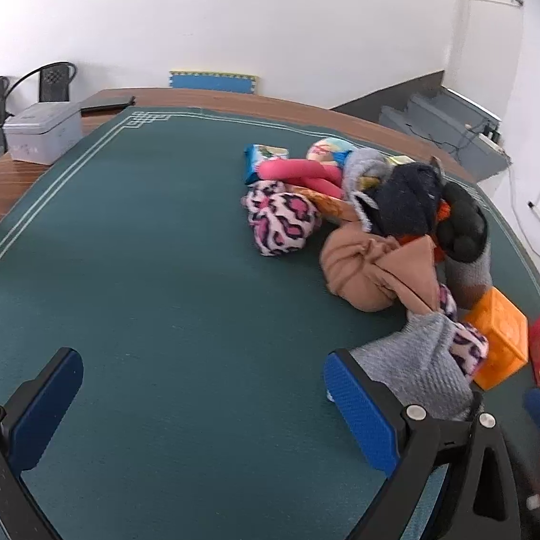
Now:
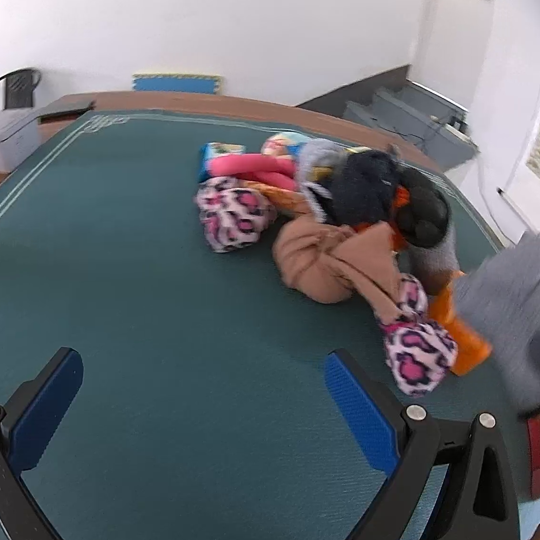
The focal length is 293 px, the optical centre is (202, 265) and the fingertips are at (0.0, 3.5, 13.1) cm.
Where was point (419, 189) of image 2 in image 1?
[460, 203]
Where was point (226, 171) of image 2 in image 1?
[274, 175]
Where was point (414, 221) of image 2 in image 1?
[454, 235]
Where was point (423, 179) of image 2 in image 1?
[463, 194]
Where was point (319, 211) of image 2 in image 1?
[365, 220]
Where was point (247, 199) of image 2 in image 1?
[296, 205]
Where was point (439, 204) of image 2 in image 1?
[478, 219]
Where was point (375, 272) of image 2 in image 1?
[417, 284]
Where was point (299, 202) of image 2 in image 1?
[345, 210]
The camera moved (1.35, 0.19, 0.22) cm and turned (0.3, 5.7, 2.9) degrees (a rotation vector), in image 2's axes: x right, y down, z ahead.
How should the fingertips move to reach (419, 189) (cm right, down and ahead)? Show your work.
Same point in image 1: (460, 203)
Lens distortion: too large to triangulate
Estimated depth: about 15.5 cm
Right of the camera: about 15.0 cm
Down from the camera: about -5.2 cm
From the fingertips = (right, down, depth) - fingertips = (15.0, -5.2, 15.5) - (0.0, 3.5, 13.1) = (15.0, -8.7, 2.4) cm
Between the fingers? no
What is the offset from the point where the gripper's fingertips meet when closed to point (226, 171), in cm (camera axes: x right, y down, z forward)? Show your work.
Same point in image 1: (274, 175)
Lens distortion: too large to triangulate
Estimated depth: about 24.1 cm
Right of the camera: about 2.1 cm
Down from the camera: about -8.0 cm
From the fingertips = (right, down, depth) - fingertips = (2.1, -8.0, 24.1) - (0.0, 3.5, 13.1) = (2.1, -11.5, 11.0) cm
Between the fingers? no
